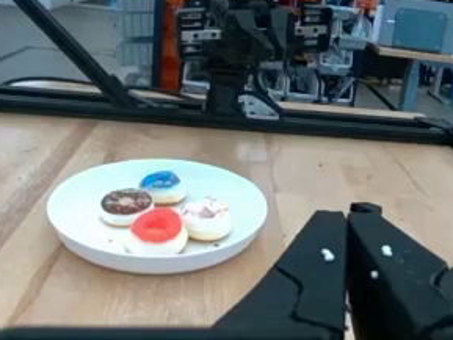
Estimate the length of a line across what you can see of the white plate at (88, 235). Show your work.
Actual size ≈ 18.6 cm
Opposite edges: (49, 217), (265, 217)
Size in pixels = 265 - 49 = 216 px
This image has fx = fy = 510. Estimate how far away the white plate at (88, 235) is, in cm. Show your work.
Distance from the camera = focal length · actual size / size in pixels = 510 · 18.6 / 216 = 43.9 cm
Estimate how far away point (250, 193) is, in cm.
52.0
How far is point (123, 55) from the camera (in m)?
3.21
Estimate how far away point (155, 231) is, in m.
0.42
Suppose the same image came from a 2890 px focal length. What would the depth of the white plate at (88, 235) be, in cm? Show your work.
Distance from the camera = focal length · actual size / size in pixels = 2890 · 18.6 / 216 = 248.9 cm
